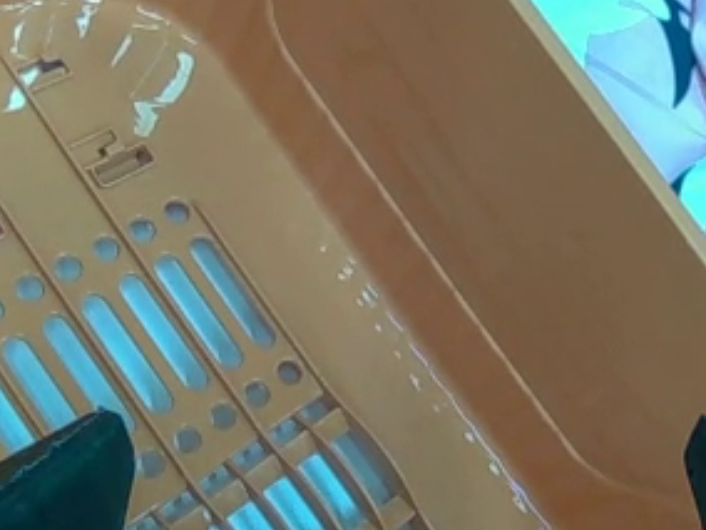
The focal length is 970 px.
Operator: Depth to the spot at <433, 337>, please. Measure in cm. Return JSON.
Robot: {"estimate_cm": 38.7}
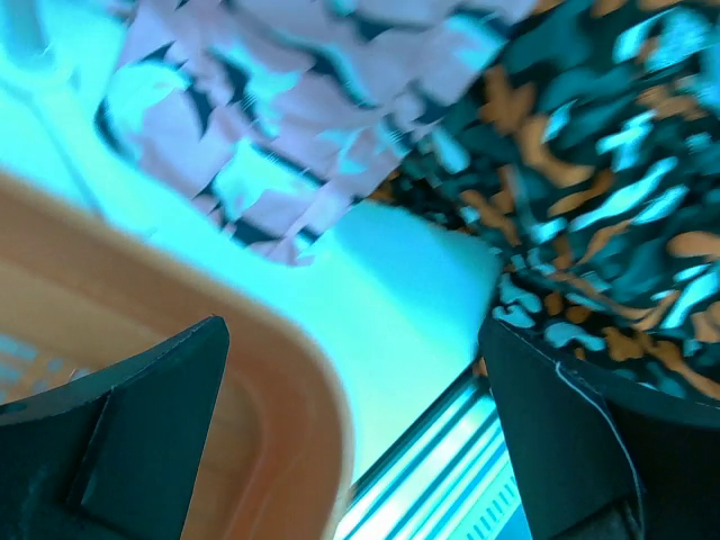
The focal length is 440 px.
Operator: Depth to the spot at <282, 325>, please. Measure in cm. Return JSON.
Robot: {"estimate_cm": 24.3}
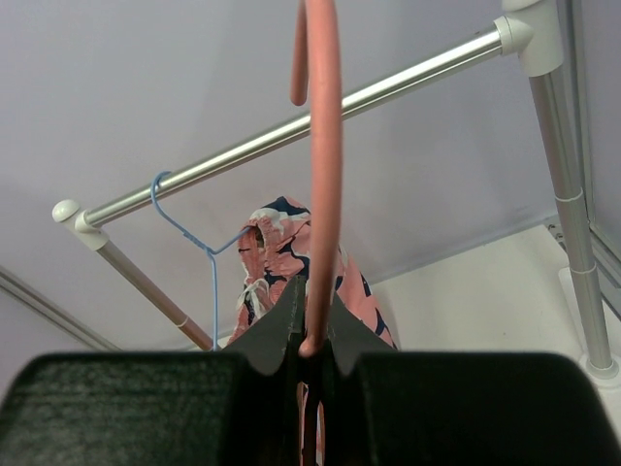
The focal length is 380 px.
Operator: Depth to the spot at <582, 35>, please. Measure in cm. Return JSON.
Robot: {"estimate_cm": 53.7}
